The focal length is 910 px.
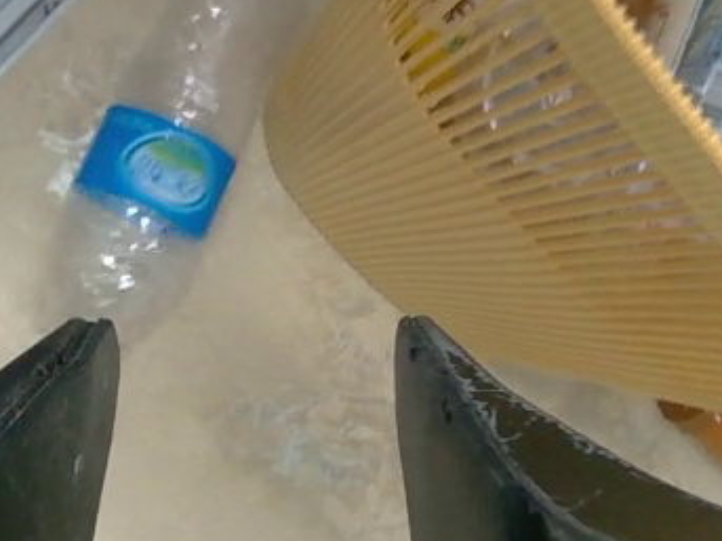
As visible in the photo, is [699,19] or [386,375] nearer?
[699,19]

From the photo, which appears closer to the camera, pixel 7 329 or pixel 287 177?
pixel 7 329

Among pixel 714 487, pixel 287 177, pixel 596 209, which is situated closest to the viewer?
pixel 596 209

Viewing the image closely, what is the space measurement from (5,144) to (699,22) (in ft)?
0.991

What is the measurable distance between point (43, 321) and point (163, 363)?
0.059 meters

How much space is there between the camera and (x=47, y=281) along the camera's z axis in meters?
0.411

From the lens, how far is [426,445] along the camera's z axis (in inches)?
4.35

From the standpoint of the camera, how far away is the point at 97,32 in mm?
425

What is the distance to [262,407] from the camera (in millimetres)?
441

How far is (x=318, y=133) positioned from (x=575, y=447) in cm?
27.3

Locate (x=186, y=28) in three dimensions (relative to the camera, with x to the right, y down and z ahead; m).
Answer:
(-0.088, -0.121, 0.440)

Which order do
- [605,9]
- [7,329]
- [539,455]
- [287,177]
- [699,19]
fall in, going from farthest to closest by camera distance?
[287,177], [7,329], [699,19], [605,9], [539,455]

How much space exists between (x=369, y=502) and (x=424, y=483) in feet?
1.160

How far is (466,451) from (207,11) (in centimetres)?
39.1

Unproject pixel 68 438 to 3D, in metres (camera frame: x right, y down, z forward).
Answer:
(-0.036, 0.021, 0.111)

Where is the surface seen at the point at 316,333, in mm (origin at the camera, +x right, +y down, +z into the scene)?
(-23, 30, 452)

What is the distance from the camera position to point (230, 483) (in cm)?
43.4

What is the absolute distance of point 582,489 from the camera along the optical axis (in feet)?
0.269

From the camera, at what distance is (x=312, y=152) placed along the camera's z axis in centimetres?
37.7

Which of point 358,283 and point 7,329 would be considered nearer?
point 7,329

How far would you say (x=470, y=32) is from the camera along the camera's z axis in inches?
8.61

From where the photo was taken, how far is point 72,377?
112 mm

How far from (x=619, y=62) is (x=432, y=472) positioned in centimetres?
10.0
